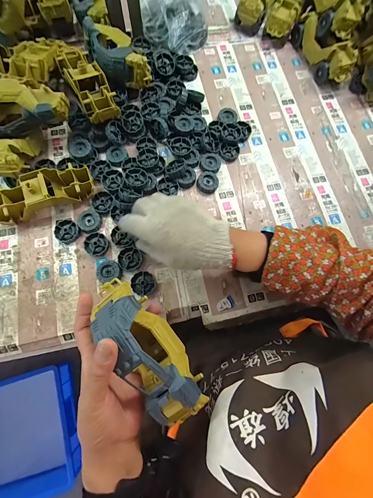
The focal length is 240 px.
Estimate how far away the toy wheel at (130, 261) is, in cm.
39.4
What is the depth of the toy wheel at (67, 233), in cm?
40.4
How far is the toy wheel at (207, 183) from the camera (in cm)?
43.6
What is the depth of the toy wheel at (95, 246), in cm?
39.9
